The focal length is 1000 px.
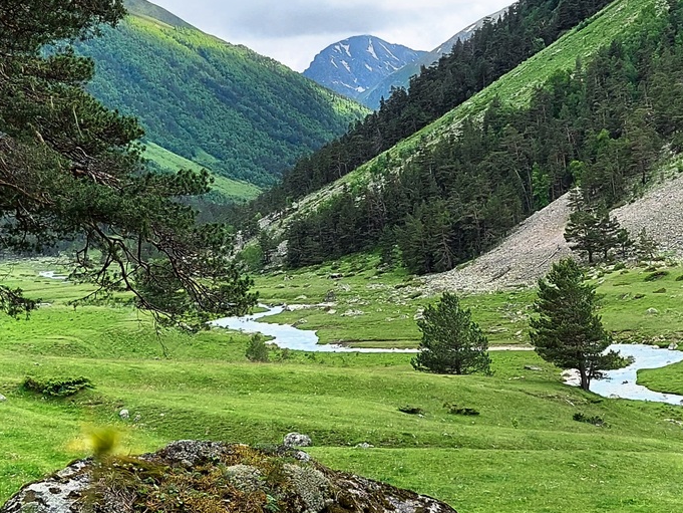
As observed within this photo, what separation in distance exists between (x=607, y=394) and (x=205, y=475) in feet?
170

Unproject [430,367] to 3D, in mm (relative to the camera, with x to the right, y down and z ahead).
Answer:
(5450, 6665, 58956)

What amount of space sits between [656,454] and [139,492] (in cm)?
3119

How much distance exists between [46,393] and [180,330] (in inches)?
1126

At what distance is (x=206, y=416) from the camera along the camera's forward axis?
33.3 m

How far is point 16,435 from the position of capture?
28701 mm

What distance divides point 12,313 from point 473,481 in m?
20.1

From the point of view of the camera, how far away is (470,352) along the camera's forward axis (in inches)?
2345

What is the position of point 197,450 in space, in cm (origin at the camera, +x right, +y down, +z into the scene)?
(-121, 166, 864)

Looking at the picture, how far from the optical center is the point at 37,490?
7.31 metres

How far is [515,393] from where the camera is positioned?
156ft

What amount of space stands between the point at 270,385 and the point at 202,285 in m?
35.1

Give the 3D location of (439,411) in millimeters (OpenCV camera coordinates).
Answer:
(4312, 6653, 42428)

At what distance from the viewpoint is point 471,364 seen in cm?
5991

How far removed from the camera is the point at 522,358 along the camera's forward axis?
227ft

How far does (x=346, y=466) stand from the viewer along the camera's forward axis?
2814 cm

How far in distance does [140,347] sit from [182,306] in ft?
166

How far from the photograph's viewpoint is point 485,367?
6051 cm
